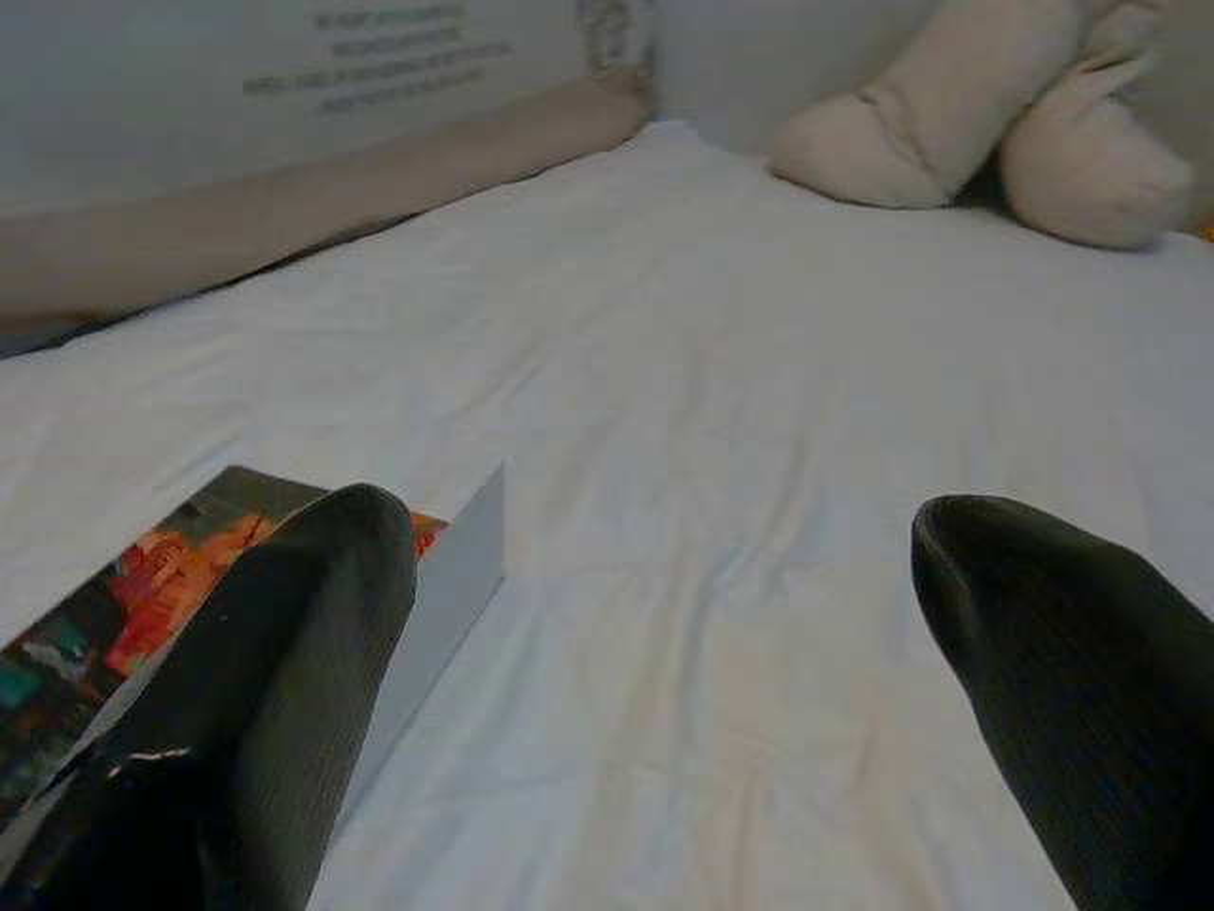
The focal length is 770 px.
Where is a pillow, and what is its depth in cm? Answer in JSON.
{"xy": [900, 143], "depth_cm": 88.7}
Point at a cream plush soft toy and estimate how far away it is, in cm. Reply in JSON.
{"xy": [1021, 74], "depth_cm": 84.3}
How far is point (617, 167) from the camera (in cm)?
90.7
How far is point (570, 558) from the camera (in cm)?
36.4
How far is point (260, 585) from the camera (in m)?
0.071
